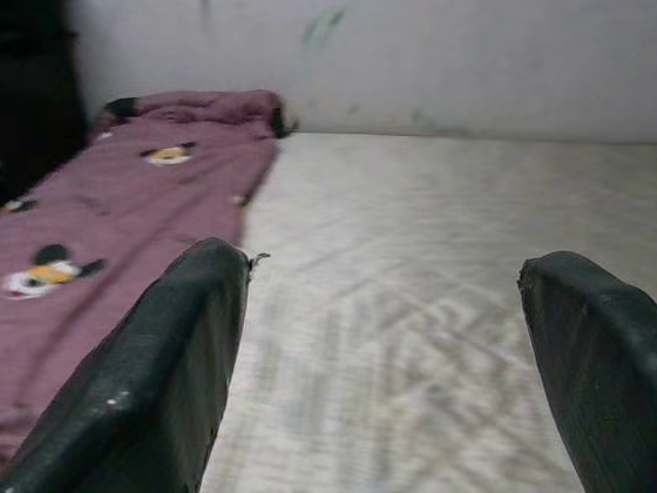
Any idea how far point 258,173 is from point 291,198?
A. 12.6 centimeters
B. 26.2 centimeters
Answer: A. 12.6 centimeters
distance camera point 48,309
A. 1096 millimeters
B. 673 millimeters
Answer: B. 673 millimeters
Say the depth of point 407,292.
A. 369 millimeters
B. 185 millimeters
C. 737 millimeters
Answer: C. 737 millimeters
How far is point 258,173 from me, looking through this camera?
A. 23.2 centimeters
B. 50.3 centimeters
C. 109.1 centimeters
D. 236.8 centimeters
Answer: C. 109.1 centimeters
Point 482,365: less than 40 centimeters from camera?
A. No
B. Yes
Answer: A. No
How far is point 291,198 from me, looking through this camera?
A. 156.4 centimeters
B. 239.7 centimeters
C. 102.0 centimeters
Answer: C. 102.0 centimeters
